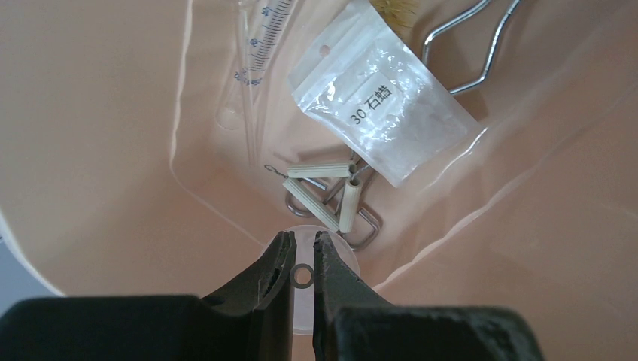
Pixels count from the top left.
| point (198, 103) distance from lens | 8.7 in |
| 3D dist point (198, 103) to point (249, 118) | 1.4 in |
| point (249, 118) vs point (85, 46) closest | point (85, 46) |
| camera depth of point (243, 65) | 7.8 in |
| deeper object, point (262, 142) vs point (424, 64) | point (262, 142) |
